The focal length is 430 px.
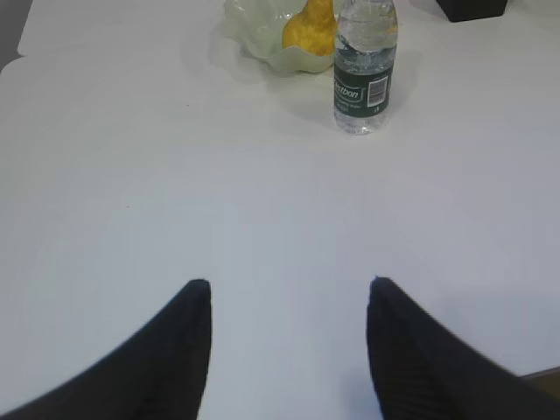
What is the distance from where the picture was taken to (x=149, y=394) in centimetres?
6.8

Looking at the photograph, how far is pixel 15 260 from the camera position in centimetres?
41.7

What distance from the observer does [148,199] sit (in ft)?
1.470

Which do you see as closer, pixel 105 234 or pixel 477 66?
pixel 105 234

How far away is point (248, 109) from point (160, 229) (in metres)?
0.186

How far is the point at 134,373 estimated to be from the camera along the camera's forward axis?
7.4 cm

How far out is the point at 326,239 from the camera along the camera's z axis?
0.397 metres

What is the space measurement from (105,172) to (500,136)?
1.401 ft

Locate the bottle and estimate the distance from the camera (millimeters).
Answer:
(364,66), 404 millimeters

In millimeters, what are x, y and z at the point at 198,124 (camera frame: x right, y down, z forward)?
(-98, -85, 513)

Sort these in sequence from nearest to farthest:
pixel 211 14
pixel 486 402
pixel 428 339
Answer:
pixel 486 402 < pixel 428 339 < pixel 211 14

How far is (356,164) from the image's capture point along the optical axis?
0.449 metres

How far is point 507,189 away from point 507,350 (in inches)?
6.26

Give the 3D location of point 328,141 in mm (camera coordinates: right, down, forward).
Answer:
(53, -61, 474)

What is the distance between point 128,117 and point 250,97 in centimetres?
15.3

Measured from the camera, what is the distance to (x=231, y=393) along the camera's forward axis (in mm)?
322

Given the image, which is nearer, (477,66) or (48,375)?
(48,375)

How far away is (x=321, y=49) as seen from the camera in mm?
522
